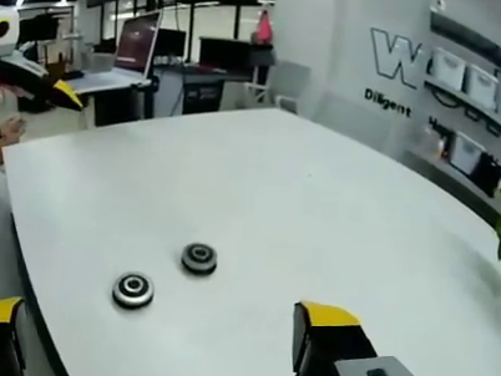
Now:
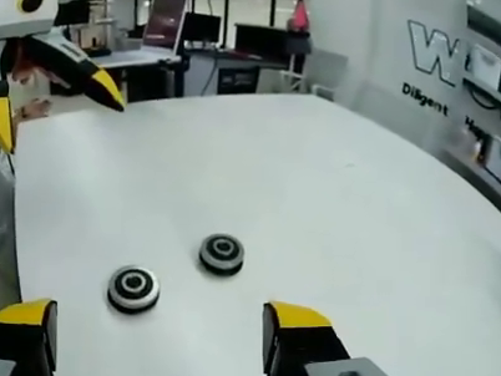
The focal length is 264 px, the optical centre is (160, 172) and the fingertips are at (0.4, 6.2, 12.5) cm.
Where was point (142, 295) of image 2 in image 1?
[141, 294]
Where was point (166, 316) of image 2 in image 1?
[160, 310]
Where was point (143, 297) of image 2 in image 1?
[141, 296]
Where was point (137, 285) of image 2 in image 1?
[136, 287]
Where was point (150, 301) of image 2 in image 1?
[147, 299]
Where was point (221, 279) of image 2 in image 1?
[200, 278]
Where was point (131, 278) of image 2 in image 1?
[131, 281]
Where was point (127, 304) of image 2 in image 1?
[130, 302]
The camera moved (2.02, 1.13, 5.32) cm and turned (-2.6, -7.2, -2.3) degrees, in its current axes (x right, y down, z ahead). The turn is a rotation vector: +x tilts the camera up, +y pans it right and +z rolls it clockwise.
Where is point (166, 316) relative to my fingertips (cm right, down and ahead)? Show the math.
In image 1: (160, 310)
Lens distortion: too large to triangulate
Depth: about 19.3 cm
Right of the camera: about 0.5 cm
Down from the camera: about 11.8 cm
Offset = (right, down, depth) - fingertips = (0.5, 11.8, 19.3) - (0.4, 6.2, 12.5) = (0.1, 5.6, 6.8) cm
Between the fingers? no
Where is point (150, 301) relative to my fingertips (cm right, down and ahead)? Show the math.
In image 1: (147, 299)
Lens distortion: large, but it mostly cancels out here
With the camera's turn undone = (147, 299) rotated by (2.6, 7.2, 2.3) degrees = (175, 285)
Shift in x = 175 - 150 = 25 px
Pixels from centre = 175 - 160 = 15 px
Depth = (focal length * move right - pixels from centre * move ahead) / shift = (264 * 2.02 - 15 * 5.32) / 25 = (533.28 - 79.8) / 25 = 453.48 / 25 = 18.1 cm
Right of the camera: about -0.8 cm
Down from the camera: about 9.7 cm
Offset = (right, down, depth) - fingertips = (-0.8, 9.7, 18.1) - (0.4, 6.2, 12.5) = (-1.2, 3.5, 5.6) cm
Between the fingers? no
